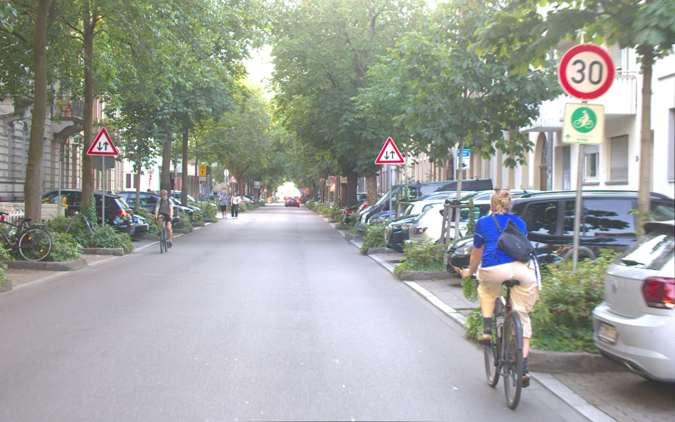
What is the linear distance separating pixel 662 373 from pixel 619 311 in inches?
43.3

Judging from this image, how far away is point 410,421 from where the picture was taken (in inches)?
341

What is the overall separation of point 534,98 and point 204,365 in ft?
46.1

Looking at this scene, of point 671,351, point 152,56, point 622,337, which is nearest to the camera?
point 671,351

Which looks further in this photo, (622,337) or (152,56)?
(152,56)

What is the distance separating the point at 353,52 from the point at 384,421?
121 ft

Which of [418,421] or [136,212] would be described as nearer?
[418,421]

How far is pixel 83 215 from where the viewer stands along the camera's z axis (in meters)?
33.0

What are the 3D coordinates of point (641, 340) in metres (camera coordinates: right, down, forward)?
(2.25, 0.97, 8.84)

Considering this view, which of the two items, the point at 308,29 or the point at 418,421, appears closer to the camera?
the point at 418,421

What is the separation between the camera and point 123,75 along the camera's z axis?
34.9 meters

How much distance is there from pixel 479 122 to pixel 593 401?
1429cm

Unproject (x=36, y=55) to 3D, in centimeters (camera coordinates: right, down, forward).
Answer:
(-724, -364, 2916)

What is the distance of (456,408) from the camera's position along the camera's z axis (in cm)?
923

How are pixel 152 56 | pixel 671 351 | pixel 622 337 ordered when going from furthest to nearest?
pixel 152 56 → pixel 622 337 → pixel 671 351

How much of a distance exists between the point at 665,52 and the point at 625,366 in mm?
2618

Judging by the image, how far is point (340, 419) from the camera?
867 cm

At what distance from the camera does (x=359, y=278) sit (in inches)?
934

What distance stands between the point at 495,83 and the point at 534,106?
3.30 ft

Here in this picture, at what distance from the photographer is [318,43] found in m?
45.1

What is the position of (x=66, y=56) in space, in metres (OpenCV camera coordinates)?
(-6.41, -3.57, 28.79)

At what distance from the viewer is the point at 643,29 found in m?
12.2

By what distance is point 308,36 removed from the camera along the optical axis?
4467 cm
